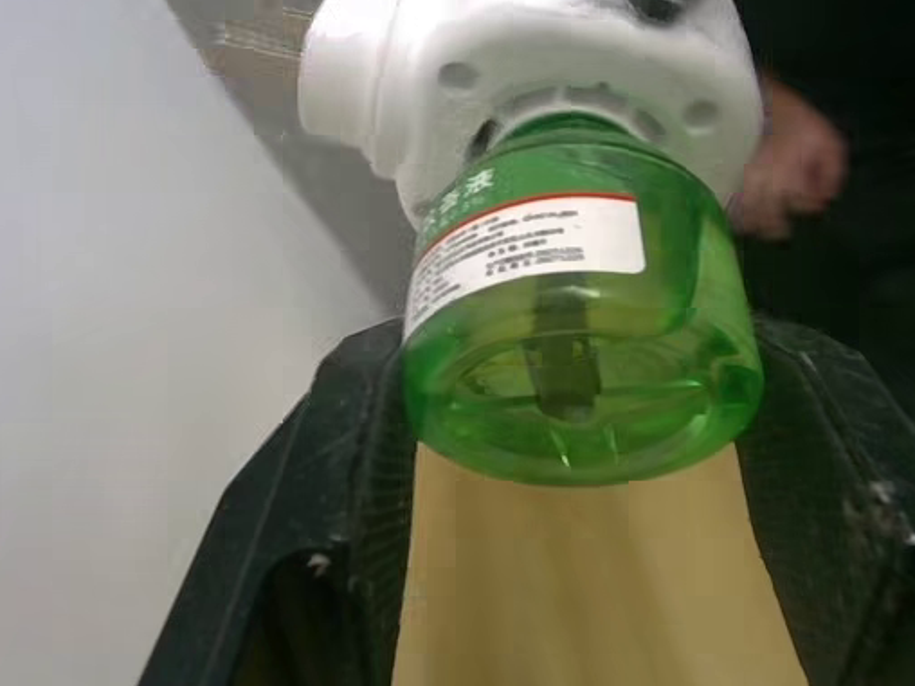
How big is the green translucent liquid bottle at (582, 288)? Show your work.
Actual span ≈ 4.8 cm
Edges: (582, 116), (582, 483)
Span in pixels = 483 - 116 = 367 px
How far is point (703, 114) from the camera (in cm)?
10.4
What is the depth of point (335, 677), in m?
0.062
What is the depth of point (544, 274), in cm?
7.5
